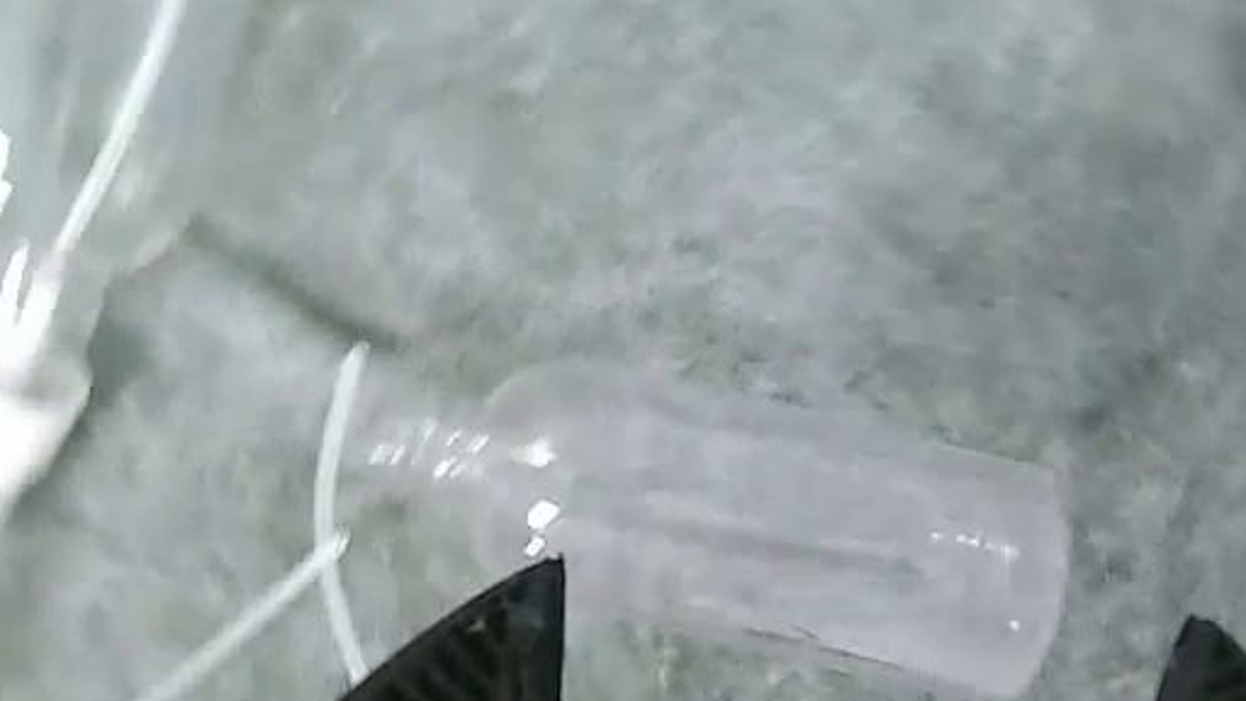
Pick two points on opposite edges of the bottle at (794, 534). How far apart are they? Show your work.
True size ≈ 13.9 cm
Endpoints: (345, 445), (1061, 588)
Size in pixels = sqrt((1061 - 345)^2 + (588 - 445)^2) = 730 px
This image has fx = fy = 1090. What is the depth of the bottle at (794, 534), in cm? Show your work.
Depth = focal length * true size / size in pixels = 1090 * 13.9 / 730 = 20.8 cm
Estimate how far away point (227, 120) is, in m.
0.187
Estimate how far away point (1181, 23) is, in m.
0.188
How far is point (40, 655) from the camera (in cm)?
21.0
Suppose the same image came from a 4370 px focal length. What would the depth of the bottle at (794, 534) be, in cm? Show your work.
Depth = focal length * true size / size in pixels = 4370 * 13.9 / 730 = 83.2 cm
